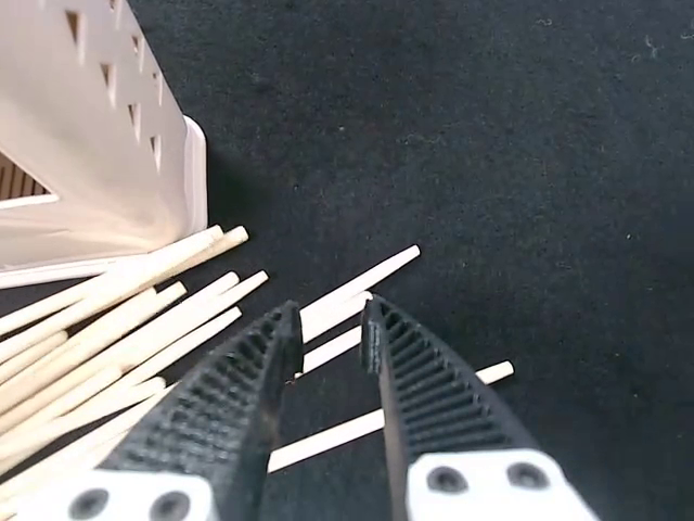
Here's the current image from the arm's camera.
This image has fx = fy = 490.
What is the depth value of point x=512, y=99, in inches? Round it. The camera sees point x=512, y=99 at a depth of 8 inches.
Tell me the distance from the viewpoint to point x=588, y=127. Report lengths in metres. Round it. From the lens, point x=588, y=127 is about 0.20 metres away.
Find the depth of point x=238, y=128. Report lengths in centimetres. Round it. The distance from the camera to point x=238, y=128 is 22 centimetres.
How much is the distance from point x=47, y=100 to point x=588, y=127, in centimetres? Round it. The direct distance between point x=47, y=100 and point x=588, y=127 works out to 19 centimetres.
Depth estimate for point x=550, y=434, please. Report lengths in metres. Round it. Point x=550, y=434 sits 0.16 metres from the camera.
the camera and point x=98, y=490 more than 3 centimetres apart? Yep
